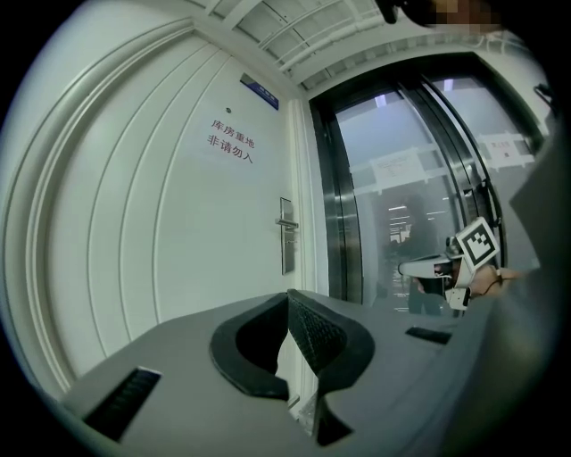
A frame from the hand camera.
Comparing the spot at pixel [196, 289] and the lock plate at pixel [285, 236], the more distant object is the lock plate at pixel [285, 236].
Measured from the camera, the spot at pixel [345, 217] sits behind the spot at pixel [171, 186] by 0.638 meters.
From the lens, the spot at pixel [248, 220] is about 0.454 meters away.
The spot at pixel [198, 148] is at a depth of 0.334 meters.
